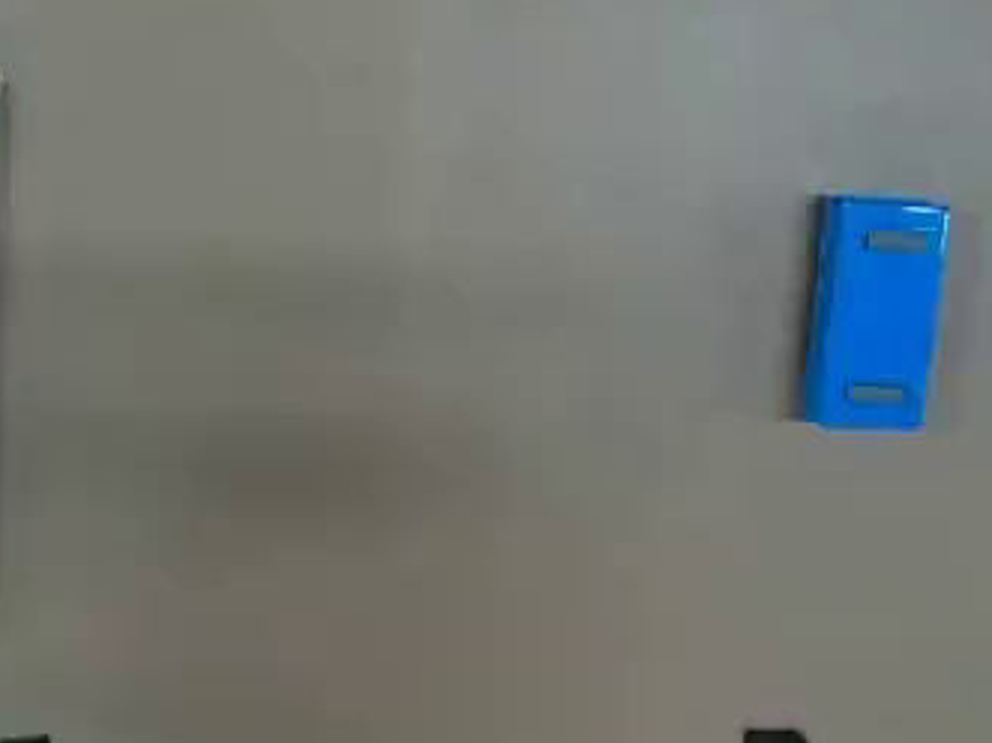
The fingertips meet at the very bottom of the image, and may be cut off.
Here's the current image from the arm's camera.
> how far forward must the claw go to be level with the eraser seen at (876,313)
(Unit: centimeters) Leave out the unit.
38.6
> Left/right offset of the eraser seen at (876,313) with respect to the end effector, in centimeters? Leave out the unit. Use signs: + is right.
19.3
